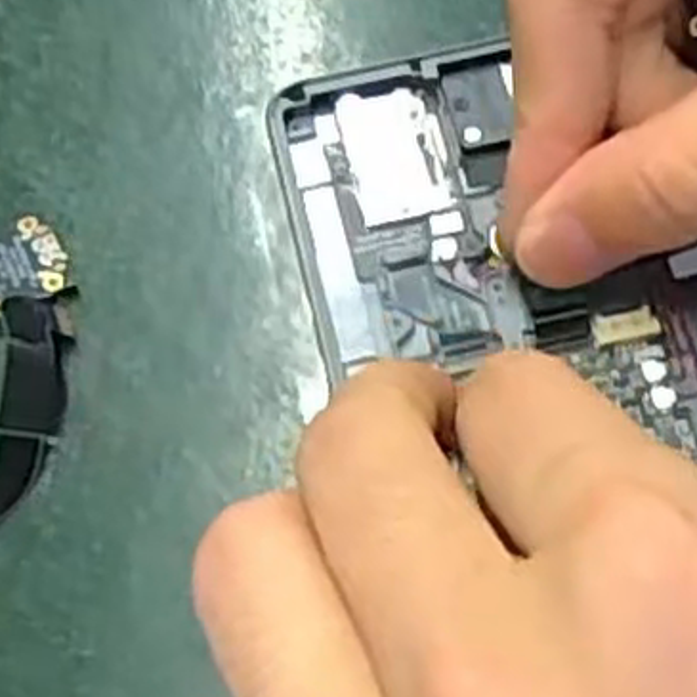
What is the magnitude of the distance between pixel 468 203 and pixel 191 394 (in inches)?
2.58

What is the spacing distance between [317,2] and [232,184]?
49mm

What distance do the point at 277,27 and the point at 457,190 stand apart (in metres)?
0.07

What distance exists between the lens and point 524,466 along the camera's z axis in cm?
15.3

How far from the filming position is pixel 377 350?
0.23 m

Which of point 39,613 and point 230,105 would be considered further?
point 230,105

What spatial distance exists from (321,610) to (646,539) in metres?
0.04

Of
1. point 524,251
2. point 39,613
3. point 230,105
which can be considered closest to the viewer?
point 524,251

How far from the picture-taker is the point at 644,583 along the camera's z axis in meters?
0.13

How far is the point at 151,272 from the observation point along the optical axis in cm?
27.1

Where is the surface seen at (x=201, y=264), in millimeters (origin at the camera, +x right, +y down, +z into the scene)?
(-30, -17, 271)

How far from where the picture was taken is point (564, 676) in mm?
128

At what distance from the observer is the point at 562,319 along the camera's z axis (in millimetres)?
232

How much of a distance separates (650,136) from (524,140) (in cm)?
2.2

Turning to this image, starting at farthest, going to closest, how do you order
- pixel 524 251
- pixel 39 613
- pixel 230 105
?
pixel 230 105 > pixel 39 613 > pixel 524 251

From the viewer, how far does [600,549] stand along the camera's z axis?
13.3 centimetres

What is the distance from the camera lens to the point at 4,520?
250 millimetres

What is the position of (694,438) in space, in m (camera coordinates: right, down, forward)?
(0.059, 0.015, 0.221)

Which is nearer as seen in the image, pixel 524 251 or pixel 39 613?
pixel 524 251

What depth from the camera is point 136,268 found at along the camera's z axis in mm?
271

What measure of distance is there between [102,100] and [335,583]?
0.537 ft

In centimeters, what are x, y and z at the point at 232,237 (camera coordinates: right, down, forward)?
(-2.4, -2.3, 27.3)

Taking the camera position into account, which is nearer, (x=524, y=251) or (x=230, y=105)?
(x=524, y=251)
